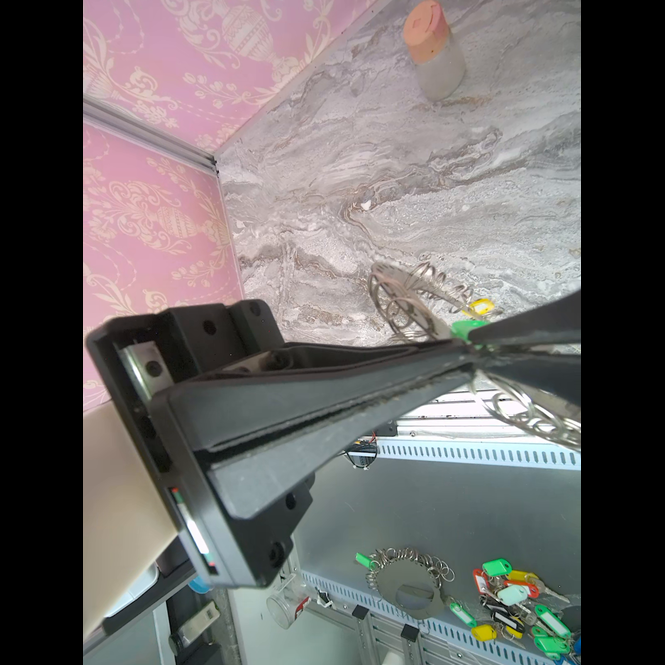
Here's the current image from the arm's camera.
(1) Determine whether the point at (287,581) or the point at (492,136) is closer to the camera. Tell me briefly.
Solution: The point at (492,136) is closer to the camera.
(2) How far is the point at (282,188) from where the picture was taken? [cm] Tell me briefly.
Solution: Maybe 69.2 centimetres.
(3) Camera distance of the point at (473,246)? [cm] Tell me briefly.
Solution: The camera is 48.3 centimetres from the point at (473,246).
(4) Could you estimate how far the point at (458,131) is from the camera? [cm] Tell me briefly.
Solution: It's 48.9 centimetres away.
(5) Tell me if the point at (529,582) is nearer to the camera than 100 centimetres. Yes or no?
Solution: Yes.
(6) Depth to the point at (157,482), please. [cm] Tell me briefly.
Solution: It's about 9.0 centimetres away.
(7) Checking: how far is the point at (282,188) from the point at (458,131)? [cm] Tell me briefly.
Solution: Estimated: 36.9 centimetres.
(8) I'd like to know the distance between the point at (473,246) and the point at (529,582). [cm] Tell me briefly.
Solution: Roughly 56.8 centimetres.
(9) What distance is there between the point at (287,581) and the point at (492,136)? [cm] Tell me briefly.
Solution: They're about 109.4 centimetres apart.
